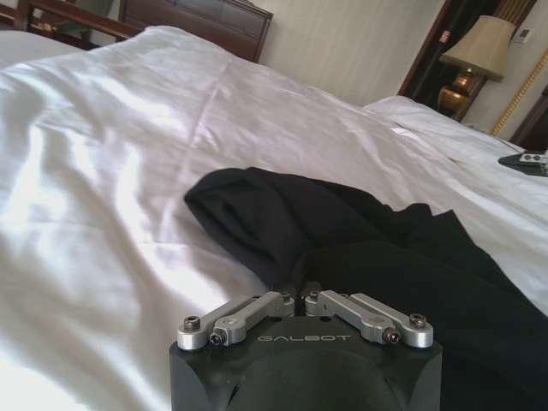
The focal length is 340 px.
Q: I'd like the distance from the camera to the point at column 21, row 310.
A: The camera is 18.9 centimeters from the point at column 21, row 310.
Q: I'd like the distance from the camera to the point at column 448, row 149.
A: The camera is 116.6 centimeters from the point at column 448, row 149.
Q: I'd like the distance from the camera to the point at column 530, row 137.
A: The camera is 195.3 centimeters from the point at column 530, row 137.
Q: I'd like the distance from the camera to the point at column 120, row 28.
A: The camera is 141.4 centimeters from the point at column 120, row 28.
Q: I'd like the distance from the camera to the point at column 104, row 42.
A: The camera is 297.6 centimeters from the point at column 104, row 42.
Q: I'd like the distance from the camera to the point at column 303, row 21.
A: The camera is 319.4 centimeters from the point at column 303, row 21.
